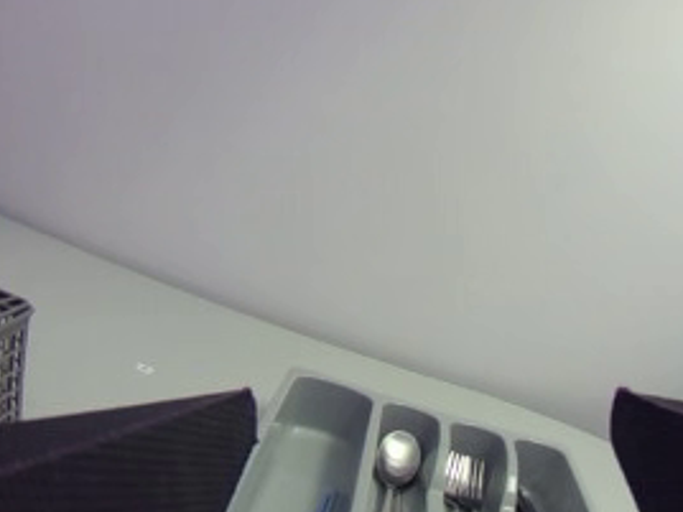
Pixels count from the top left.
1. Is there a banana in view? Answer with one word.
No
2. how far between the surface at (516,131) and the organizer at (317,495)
Around 21 inches.
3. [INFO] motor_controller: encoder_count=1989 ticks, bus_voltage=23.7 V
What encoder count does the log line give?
The log line gives an encoder count of 1989 ticks.
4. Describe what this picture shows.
Between two dark gripper fingers, a grey cutlery tray with a spoon and forks in its compartments sits on a pale surface in front of a plain wall, with part of a dark grid-sided basket at the left edge.
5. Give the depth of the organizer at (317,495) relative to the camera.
Around 18 inches.
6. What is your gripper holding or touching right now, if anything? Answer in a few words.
Nothing that can be seen.
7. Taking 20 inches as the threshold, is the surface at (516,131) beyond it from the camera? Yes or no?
Yes.
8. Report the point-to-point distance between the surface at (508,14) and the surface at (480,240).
Around 12 inches.
